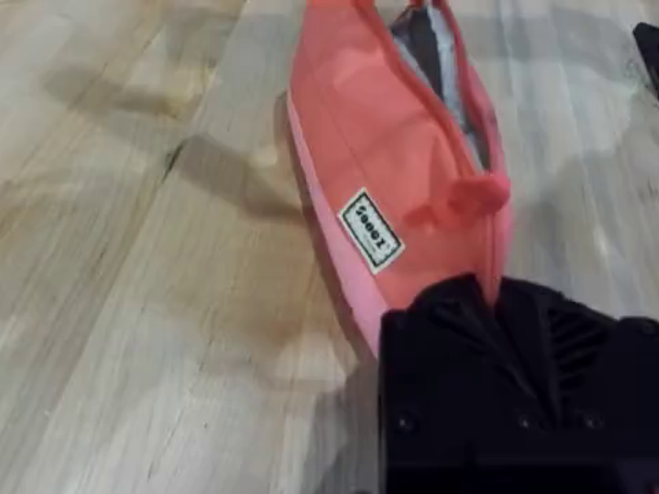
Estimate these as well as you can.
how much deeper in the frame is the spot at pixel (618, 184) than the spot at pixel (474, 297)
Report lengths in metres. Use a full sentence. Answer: The extra depth of the spot at pixel (618, 184) over the spot at pixel (474, 297) is 0.191 metres.
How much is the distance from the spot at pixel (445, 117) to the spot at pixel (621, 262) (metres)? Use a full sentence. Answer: Taking depth into account, the spot at pixel (445, 117) and the spot at pixel (621, 262) are 0.203 metres apart.
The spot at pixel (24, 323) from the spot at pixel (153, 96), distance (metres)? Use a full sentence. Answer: Measured in 3D, the distance from the spot at pixel (24, 323) to the spot at pixel (153, 96) is 0.161 metres.
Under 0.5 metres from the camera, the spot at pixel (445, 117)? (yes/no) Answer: Yes.
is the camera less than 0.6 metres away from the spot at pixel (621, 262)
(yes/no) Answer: Yes.
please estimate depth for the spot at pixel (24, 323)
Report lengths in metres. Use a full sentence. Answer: The estimated depth of the spot at pixel (24, 323) from the camera is 0.229 metres.
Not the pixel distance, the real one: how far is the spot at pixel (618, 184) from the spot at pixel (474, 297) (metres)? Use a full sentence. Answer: The direct distance between the spot at pixel (618, 184) and the spot at pixel (474, 297) works out to 0.263 metres.
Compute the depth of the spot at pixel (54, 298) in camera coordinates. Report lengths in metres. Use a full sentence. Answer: The picture puts the spot at pixel (54, 298) at a depth of 0.238 metres.
